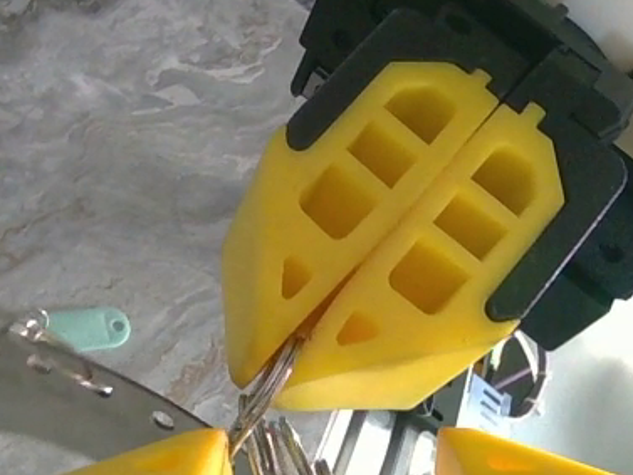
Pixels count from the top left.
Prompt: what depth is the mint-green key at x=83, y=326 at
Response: About 33cm.

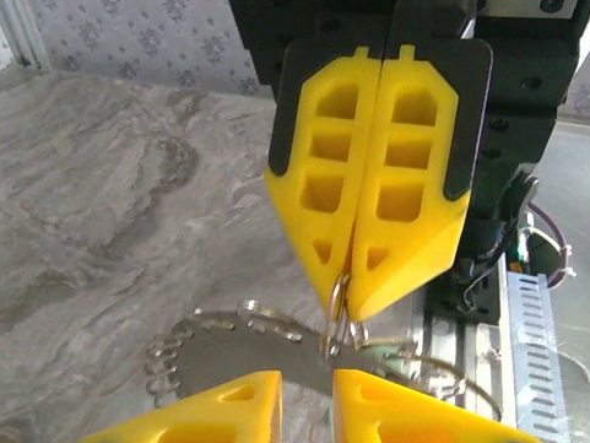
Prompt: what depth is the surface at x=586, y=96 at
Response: About 68cm.

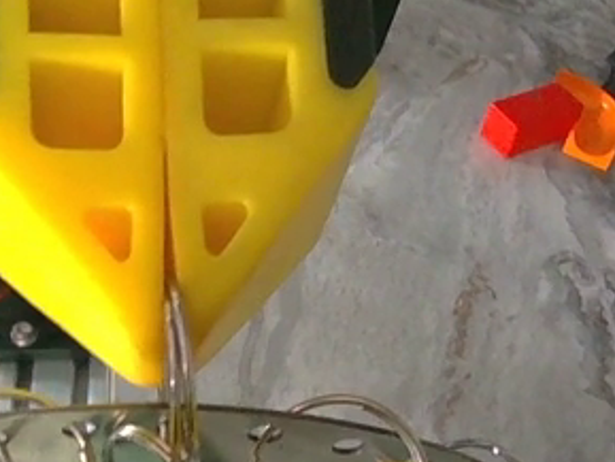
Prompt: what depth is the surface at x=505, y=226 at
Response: About 54cm.

